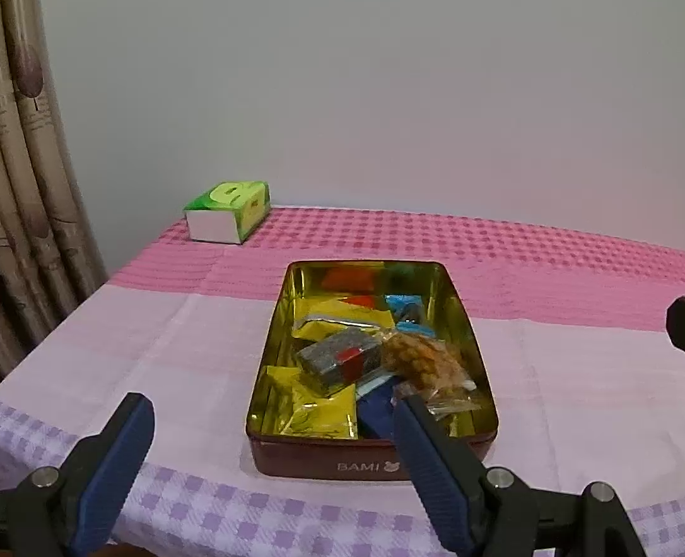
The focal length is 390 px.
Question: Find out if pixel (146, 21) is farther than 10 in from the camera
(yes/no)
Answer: yes

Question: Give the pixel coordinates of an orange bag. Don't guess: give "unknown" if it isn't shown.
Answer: (424, 361)

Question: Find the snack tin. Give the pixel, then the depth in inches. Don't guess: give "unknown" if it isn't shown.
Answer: (370, 462), 9.6 in

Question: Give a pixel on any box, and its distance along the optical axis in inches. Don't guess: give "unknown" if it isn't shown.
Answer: (228, 211), 22.1 in

